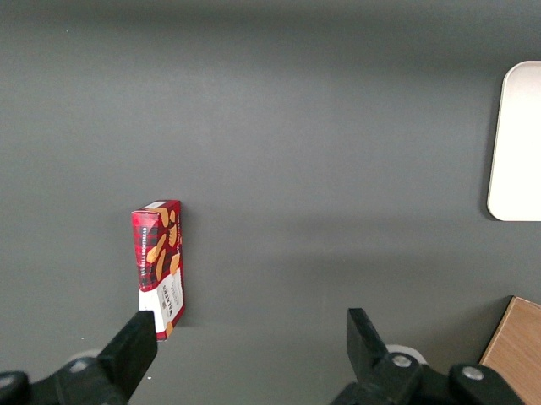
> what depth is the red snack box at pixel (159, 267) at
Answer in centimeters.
Maybe 47.5 centimeters.
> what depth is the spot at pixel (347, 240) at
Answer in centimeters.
Maybe 55.9 centimeters.
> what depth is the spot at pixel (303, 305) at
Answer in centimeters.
Maybe 57.8 centimeters.
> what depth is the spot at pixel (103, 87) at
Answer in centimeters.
Maybe 51.4 centimeters.
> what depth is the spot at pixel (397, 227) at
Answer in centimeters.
Maybe 55.6 centimeters.
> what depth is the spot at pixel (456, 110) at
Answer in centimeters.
Maybe 52.6 centimeters.
